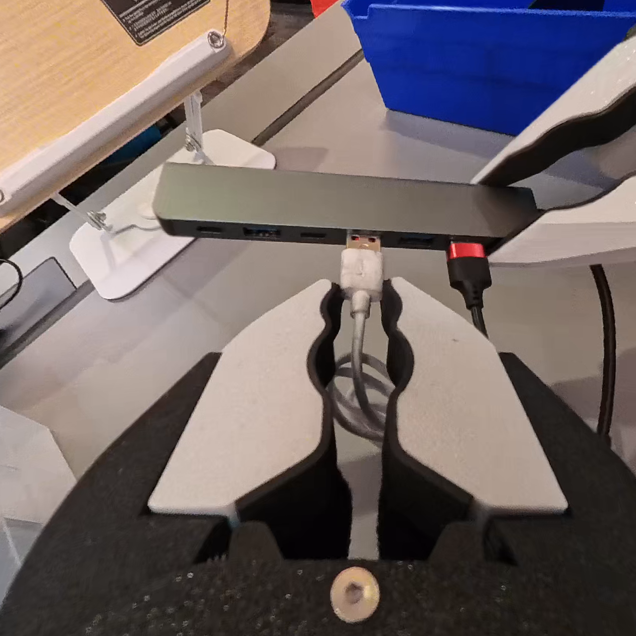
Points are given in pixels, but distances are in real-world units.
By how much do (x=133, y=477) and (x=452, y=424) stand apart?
0.185 feet

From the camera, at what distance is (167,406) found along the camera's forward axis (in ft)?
0.275

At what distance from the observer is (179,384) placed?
0.089 metres

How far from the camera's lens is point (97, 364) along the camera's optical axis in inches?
14.57

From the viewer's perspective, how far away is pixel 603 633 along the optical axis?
43 mm

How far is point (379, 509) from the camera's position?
0.216 m

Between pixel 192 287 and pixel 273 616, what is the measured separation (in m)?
0.354

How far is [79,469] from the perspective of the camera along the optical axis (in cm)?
31.5

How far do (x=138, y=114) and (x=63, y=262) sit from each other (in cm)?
24.5

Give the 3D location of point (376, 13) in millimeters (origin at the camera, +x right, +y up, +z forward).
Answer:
(49, 251, 326)

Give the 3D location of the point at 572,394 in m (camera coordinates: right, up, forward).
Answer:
(0.141, -0.042, 0.207)

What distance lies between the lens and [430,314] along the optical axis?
0.104 metres

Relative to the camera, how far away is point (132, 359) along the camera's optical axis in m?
0.358

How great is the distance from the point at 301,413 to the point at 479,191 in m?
0.114

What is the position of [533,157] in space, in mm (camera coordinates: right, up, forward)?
(79, 58, 137)

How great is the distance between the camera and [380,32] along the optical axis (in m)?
0.339
